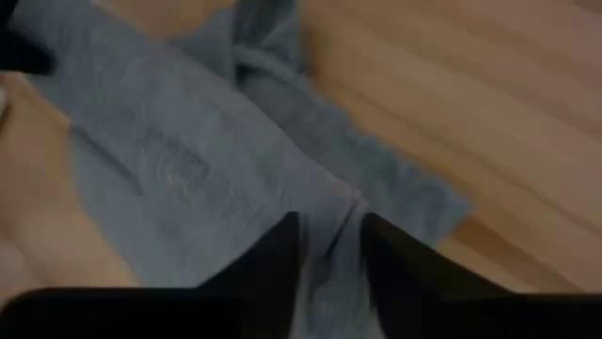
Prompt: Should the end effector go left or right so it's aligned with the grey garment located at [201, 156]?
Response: It's left for the grey garment located at [201, 156].

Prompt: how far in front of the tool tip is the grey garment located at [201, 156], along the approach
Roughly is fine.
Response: Around 3 in to go.

